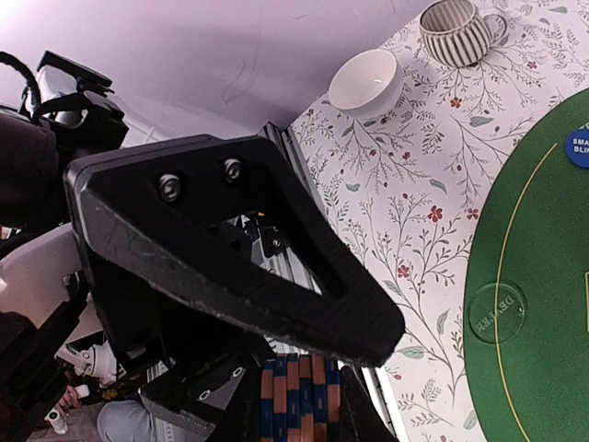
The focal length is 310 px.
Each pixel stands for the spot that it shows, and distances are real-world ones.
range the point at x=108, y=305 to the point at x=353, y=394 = 0.08 m
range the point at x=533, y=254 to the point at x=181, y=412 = 0.32 m
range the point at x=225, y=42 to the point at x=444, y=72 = 0.39 m
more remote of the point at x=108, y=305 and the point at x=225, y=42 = The point at x=225, y=42
